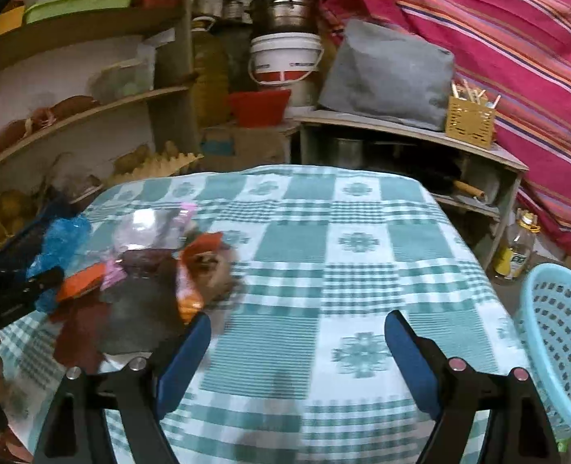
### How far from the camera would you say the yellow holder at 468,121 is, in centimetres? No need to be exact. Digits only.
54

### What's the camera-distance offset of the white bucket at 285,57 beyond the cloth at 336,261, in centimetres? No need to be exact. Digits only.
53

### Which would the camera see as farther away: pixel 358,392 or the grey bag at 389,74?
grey bag at 389,74

